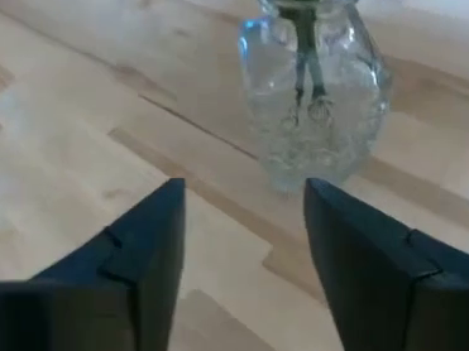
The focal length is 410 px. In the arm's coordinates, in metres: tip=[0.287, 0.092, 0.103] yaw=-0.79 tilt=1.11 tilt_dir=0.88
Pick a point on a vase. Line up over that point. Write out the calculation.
Vase: pixel (316, 77)
Where the gripper would land: (285, 333)
Offset right in the picture ~ 0.030 m
Offset up in the picture ~ 0.086 m
Picture right, in the arm's axes = (cos(yaw), sin(yaw)) = (cos(-0.79), sin(-0.79)) = (0.704, -0.710)
Picture up, in the arm's axes = (-sin(yaw), cos(yaw)) = (0.710, 0.704)
Move = offset right * picture right + offset up * picture up = 0.030 * (0.704, -0.710) + 0.086 * (0.710, 0.704) = (0.082, 0.039) m
Target = tip + move = (0.287, 0.092) + (0.082, 0.039) = (0.369, 0.131) m
Length of the move = sqrt(0.082**2 + 0.039**2) = 0.091 m
Lined up before the move (within 0.02 m)? 0.091 >= 0.02, so no
